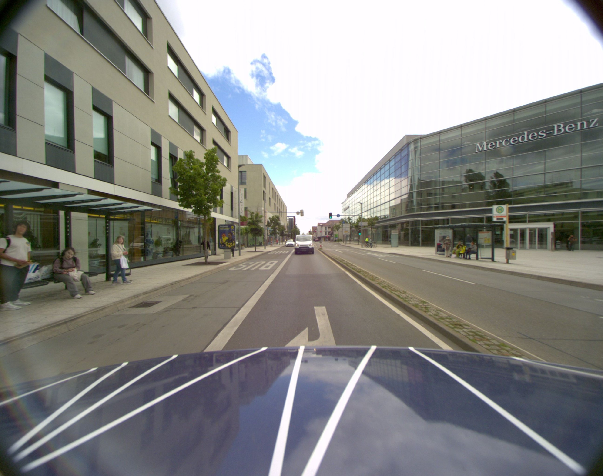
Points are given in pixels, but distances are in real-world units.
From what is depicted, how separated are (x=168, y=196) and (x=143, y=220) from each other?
8.08ft

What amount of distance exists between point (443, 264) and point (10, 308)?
15656 mm

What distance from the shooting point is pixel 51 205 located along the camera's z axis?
470cm

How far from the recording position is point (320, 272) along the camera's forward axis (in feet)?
30.8

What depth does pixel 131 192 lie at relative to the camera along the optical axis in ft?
34.0

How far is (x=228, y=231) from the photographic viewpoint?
50.9ft

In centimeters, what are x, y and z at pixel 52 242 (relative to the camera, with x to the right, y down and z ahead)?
(-851, 7, 719)

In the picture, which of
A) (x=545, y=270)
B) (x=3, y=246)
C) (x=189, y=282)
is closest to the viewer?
(x=3, y=246)

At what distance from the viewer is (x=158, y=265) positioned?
12.4m

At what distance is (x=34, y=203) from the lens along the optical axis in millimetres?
4660

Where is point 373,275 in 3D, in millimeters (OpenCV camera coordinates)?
(2531, 1266, 7611)

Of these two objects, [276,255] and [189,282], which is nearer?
[189,282]

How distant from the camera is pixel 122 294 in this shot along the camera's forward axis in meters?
6.10

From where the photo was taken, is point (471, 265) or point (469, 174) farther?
point (469, 174)

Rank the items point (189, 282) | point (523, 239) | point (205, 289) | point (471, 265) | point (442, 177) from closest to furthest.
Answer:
point (205, 289) → point (189, 282) → point (471, 265) → point (523, 239) → point (442, 177)

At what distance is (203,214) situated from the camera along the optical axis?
11941mm

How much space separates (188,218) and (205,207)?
4.61 meters

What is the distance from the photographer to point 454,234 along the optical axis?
55.4 ft

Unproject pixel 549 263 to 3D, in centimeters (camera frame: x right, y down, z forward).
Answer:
(1314, 122, 1129)

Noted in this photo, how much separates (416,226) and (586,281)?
2706 centimetres

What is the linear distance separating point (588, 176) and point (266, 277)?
33149mm

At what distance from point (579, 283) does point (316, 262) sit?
402 inches

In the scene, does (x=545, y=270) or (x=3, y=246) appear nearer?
(x=3, y=246)
